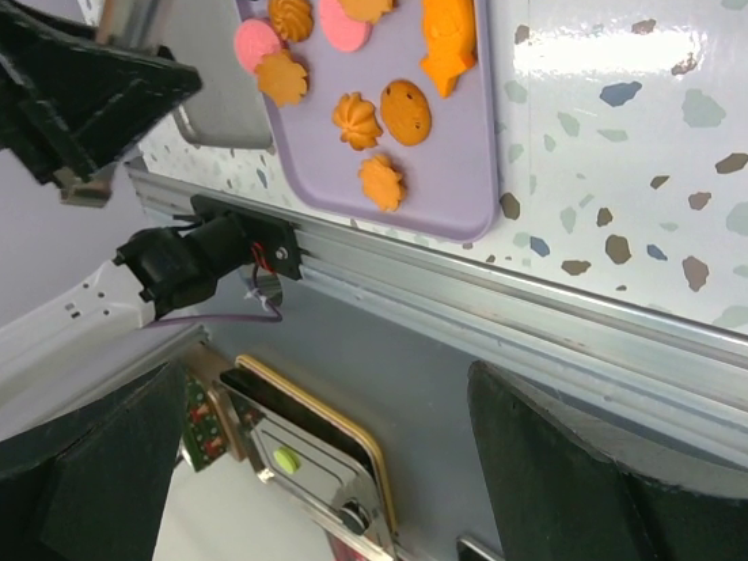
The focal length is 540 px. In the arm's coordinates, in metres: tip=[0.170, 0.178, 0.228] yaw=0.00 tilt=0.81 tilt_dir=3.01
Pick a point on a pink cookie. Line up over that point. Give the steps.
Pink cookie: pixel (345, 33)
Where the gripper would land: (656, 120)
Error right in the picture ≈ -0.200 m
Error up in the picture ≈ -0.003 m
Picture right, in the arm's axes = (cos(yaw), sin(yaw)) = (cos(0.00), sin(0.00)) = (1.000, 0.000)
Picture up, in the arm's axes = (-sin(yaw), cos(yaw)) = (0.000, 1.000)
Move = error right · picture right + error up · picture up = -0.200 · (1.000, 0.000) + (-0.003) · (0.000, 1.000) = (-0.200, -0.003) m
New position = tip + move = (0.170, 0.178) + (-0.200, -0.003) = (-0.030, 0.175) m
Distance to move = √((-0.200)² + (-0.003)²) = 0.200 m
Already lined up (within 0.02 m)? 0.200 ≥ 0.02, so no
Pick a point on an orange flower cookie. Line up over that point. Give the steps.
Orange flower cookie: pixel (382, 181)
Where the gripper would land: (656, 120)
Error right in the picture ≈ -0.157 m
Error up in the picture ≈ -0.097 m
Picture right, in the arm's axes = (cos(yaw), sin(yaw)) = (cos(0.00), sin(0.00)) = (1.000, 0.000)
Picture up, in the arm's axes = (-sin(yaw), cos(yaw)) = (0.000, 1.000)
Move = error right · picture right + error up · picture up = -0.157 · (1.000, 0.000) + (-0.097) · (0.000, 1.000) = (-0.157, -0.097) m
New position = tip + move = (0.170, 0.178) + (-0.157, -0.097) = (0.013, 0.081) m
Distance to move = √((-0.157)² + (-0.097)²) = 0.185 m
Already lined up (within 0.02 m)? 0.185 ≥ 0.02, so no
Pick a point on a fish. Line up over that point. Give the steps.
Fish: pixel (448, 4)
Where the gripper would land: (656, 120)
Error right in the picture ≈ -0.115 m
Error up in the picture ≈ 0.033 m
Picture right, in the arm's axes = (cos(yaw), sin(yaw)) = (cos(0.00), sin(0.00)) = (1.000, 0.000)
Picture up, in the arm's axes = (-sin(yaw), cos(yaw)) = (0.000, 1.000)
Move = error right · picture right + error up · picture up = -0.115 · (1.000, 0.000) + 0.033 · (0.000, 1.000) = (-0.115, 0.033) m
New position = tip + move = (0.170, 0.178) + (-0.115, 0.033) = (0.055, 0.211) m
Distance to move = √((-0.115)² + 0.033²) = 0.120 m
Already lined up (within 0.02 m)? 0.120 ≥ 0.02, so no
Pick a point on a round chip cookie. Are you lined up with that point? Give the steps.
Round chip cookie: pixel (406, 114)
Where the gripper would land: (656, 120)
Error right in the picture ≈ -0.144 m
Error up in the picture ≈ -0.042 m
Picture right, in the arm's axes = (cos(yaw), sin(yaw)) = (cos(0.00), sin(0.00)) = (1.000, 0.000)
Picture up, in the arm's axes = (-sin(yaw), cos(yaw)) = (0.000, 1.000)
Move = error right · picture right + error up · picture up = -0.144 · (1.000, 0.000) + (-0.042) · (0.000, 1.000) = (-0.144, -0.042) m
New position = tip + move = (0.170, 0.178) + (-0.144, -0.042) = (0.026, 0.136) m
Distance to move = √((-0.144)² + (-0.042)²) = 0.150 m
Lined up (within 0.02 m)? 0.150 ≥ 0.02, so no
